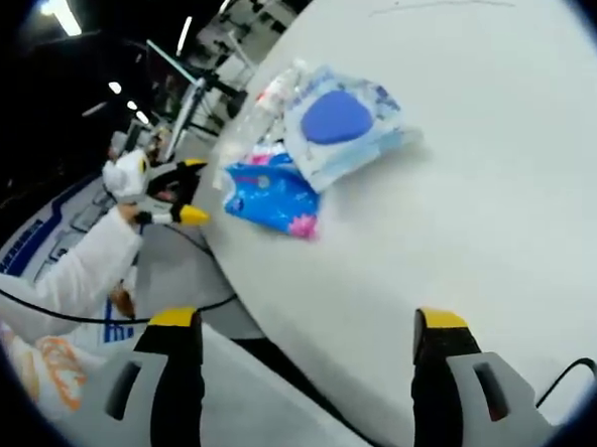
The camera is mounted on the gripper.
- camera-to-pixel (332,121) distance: 8.3 inches.
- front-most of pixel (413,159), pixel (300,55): Pixel (413,159).
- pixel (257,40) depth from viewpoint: 117.8 inches.
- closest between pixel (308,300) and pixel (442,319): Pixel (442,319).
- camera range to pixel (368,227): 7.0 inches.
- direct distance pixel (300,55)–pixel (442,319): 20.8 inches.
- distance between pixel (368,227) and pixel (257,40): 182.5 inches.
